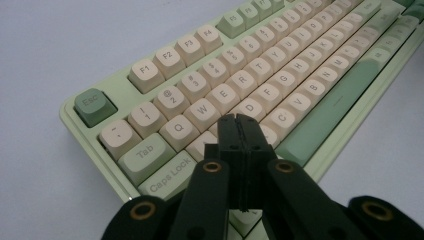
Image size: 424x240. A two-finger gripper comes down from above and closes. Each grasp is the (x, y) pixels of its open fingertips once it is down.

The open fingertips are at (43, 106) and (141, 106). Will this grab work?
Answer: No

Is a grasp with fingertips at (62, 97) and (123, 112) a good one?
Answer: No

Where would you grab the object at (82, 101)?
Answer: [[60, 123], [119, 87]]

